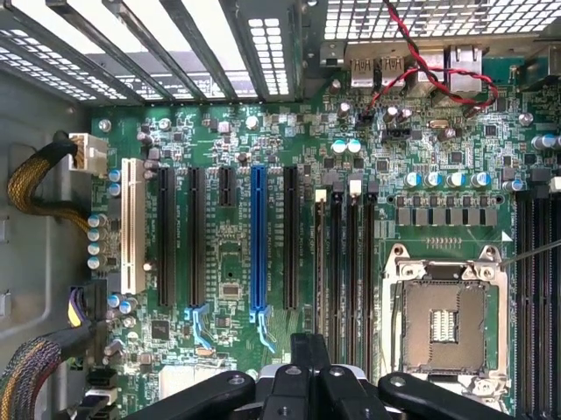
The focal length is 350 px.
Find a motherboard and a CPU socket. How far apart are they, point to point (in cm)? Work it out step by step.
Motherboard: pixel (263, 280), depth ≈ 21.6 cm
CPU socket: pixel (443, 325), depth ≈ 21.6 cm
Gap in the image plane ≈ 11.7 cm
Depth gap = 21.6 - 21.6 = 0.0 cm
Total distance = √(gap in the image plane² + depth gap²) = √(11.7² + 0.0²) = 11.7 cm
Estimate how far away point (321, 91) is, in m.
0.224
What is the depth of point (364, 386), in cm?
9.6
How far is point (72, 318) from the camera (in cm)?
19.6
